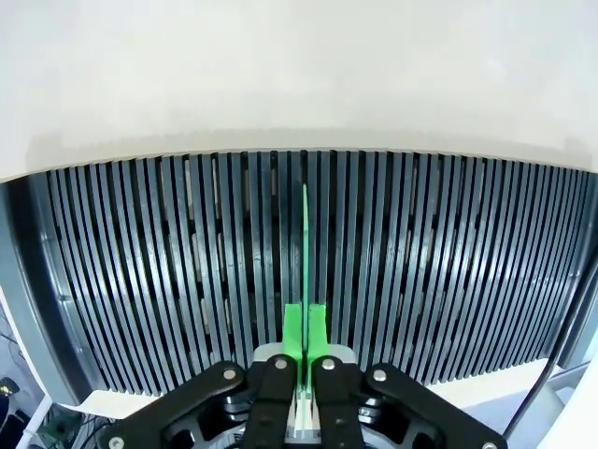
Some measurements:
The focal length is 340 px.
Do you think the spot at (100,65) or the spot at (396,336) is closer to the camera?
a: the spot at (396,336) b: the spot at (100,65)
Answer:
b
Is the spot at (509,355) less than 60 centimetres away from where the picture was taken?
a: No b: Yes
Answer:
b
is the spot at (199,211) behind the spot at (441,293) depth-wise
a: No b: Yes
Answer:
a
